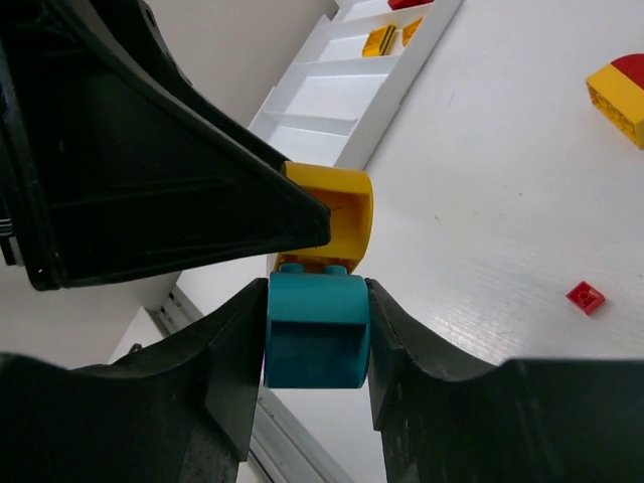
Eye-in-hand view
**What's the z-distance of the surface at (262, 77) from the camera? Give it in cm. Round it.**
75

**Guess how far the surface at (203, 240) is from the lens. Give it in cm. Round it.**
12

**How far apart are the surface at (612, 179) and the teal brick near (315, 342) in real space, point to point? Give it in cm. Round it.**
29

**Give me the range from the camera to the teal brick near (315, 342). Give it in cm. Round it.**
12

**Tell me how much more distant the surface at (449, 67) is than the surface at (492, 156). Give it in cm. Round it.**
9

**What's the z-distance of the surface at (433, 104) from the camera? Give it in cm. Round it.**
46

